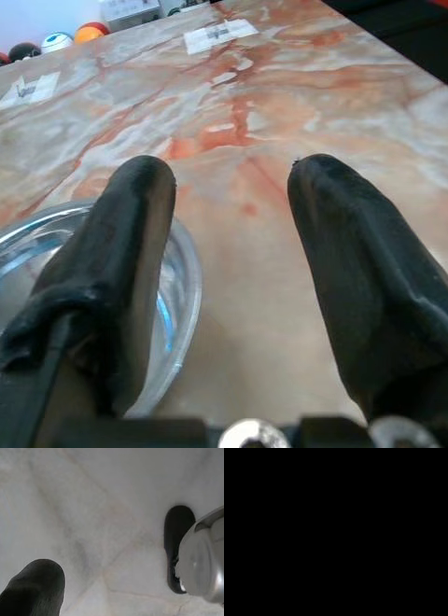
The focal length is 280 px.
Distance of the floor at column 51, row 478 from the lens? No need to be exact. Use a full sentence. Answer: The floor at column 51, row 478 is at a depth of 597 millimetres.
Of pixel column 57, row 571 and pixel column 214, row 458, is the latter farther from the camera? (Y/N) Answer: Y
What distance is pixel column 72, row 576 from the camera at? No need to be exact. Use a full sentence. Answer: The range from the camera to pixel column 72, row 576 is 611 millimetres.
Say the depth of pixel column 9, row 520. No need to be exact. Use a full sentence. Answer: The distance between the lens and pixel column 9, row 520 is 617 millimetres.
